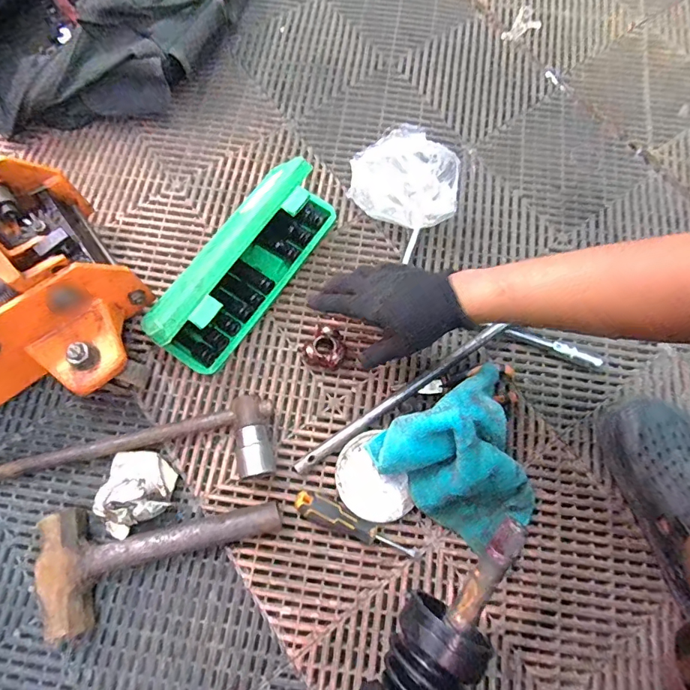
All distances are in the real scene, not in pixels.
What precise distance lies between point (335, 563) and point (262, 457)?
14.8cm

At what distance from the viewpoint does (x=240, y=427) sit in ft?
1.701

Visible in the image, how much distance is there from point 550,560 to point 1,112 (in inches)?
38.41

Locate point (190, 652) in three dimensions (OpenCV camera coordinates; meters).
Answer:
(-0.168, 0.333, 0.473)

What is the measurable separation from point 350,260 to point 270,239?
4.54 inches

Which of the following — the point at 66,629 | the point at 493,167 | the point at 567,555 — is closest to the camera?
the point at 66,629

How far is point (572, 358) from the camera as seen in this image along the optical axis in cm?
56.3

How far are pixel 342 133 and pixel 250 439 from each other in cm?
48.3

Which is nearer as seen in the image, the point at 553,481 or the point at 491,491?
the point at 491,491

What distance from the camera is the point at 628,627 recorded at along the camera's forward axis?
0.482 m

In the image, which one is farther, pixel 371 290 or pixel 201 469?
pixel 201 469

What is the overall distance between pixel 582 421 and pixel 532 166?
384 mm

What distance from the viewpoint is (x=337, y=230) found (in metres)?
0.632

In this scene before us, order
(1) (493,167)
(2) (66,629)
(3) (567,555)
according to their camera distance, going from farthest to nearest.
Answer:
(1) (493,167) → (3) (567,555) → (2) (66,629)

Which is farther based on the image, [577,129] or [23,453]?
[577,129]

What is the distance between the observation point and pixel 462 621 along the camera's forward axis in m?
0.324

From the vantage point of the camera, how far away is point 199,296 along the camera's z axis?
1.600ft

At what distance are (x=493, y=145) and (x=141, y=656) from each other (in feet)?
2.686

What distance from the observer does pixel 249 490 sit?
0.528 m

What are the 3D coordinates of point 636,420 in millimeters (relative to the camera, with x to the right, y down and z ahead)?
(328, 85, 490)

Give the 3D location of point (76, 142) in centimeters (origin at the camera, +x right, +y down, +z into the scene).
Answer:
(-41.7, -31.5, 67.6)

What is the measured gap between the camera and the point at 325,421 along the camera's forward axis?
552 mm

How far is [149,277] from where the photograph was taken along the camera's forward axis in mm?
604
